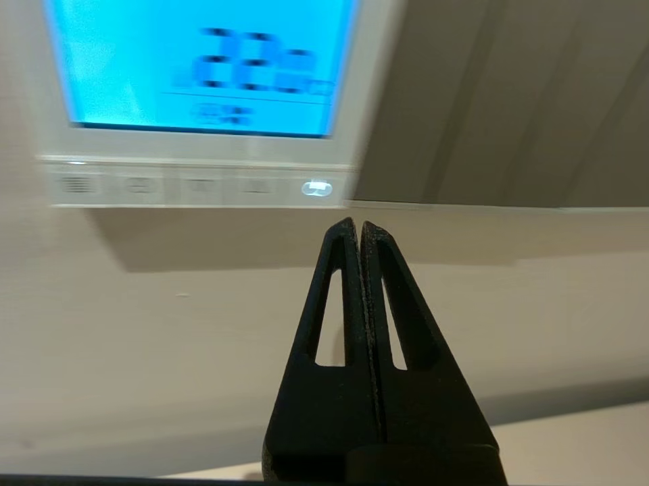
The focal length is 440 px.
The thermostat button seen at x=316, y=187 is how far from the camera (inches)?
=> 5.5in
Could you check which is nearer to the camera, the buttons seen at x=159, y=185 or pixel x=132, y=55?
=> pixel x=132, y=55
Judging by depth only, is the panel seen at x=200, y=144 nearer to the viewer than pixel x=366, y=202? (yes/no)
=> yes
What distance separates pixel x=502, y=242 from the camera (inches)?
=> 8.0in
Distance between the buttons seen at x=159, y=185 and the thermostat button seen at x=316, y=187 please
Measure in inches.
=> 1.9in
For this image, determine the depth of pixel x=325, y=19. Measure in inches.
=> 4.3in
